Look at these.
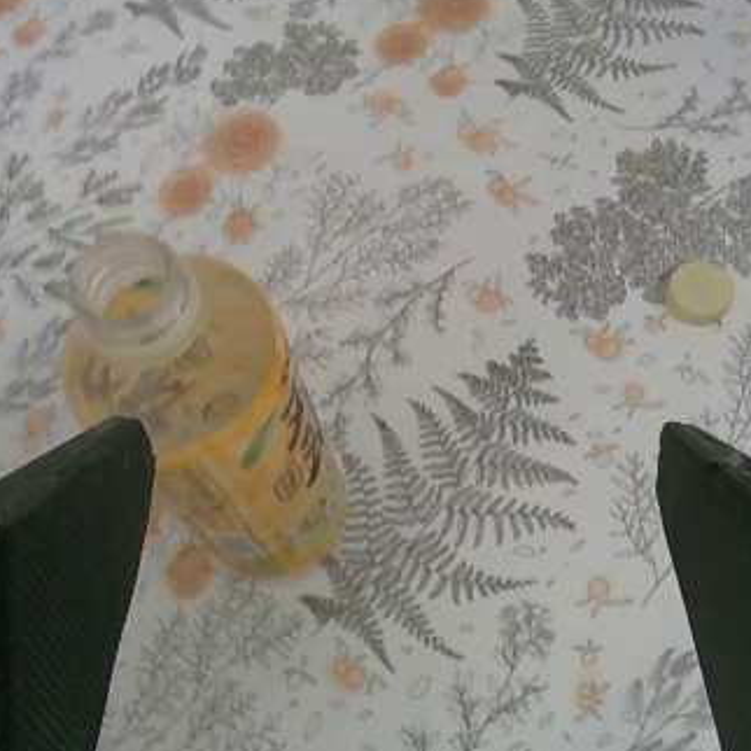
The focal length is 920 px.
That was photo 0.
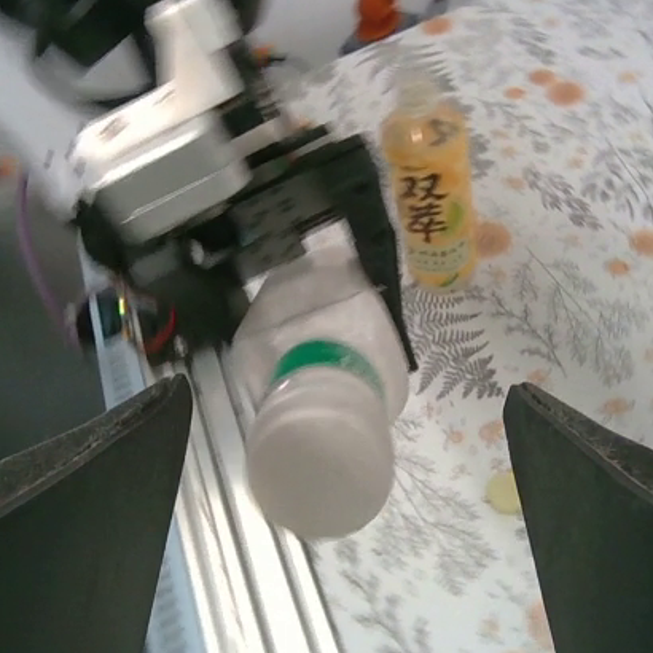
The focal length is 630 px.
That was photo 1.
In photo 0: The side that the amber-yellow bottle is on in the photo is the left.
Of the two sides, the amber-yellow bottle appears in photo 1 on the right.
